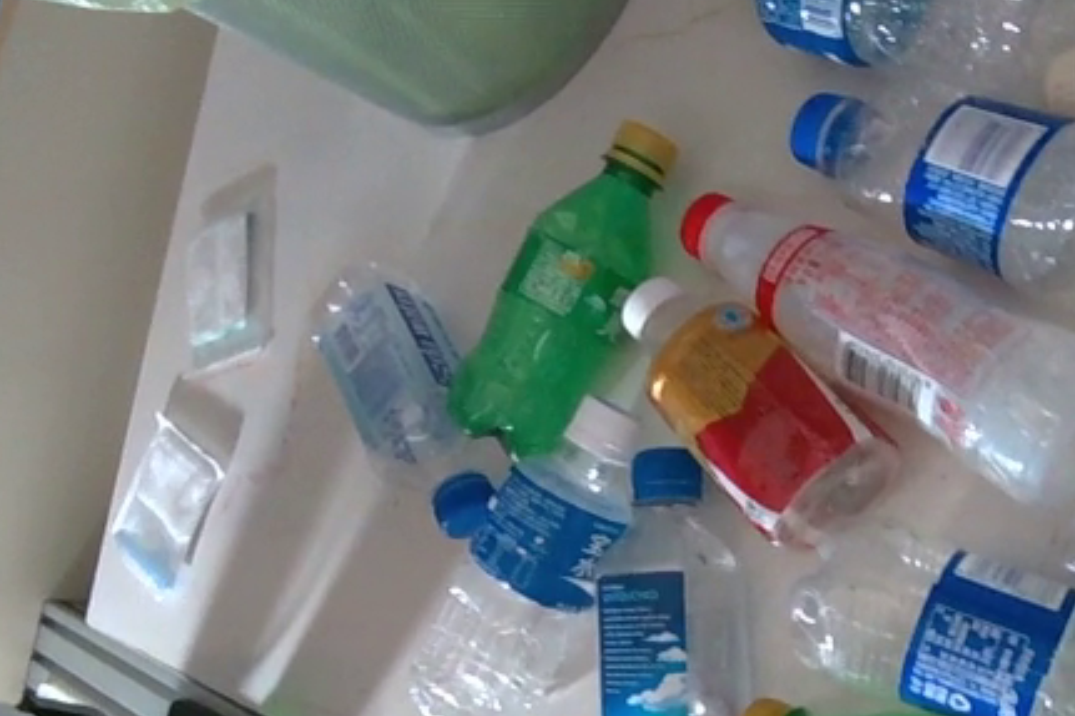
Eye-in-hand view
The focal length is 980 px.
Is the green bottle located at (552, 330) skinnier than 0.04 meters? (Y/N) N
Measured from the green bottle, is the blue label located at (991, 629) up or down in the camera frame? Down
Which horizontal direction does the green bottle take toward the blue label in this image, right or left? Right
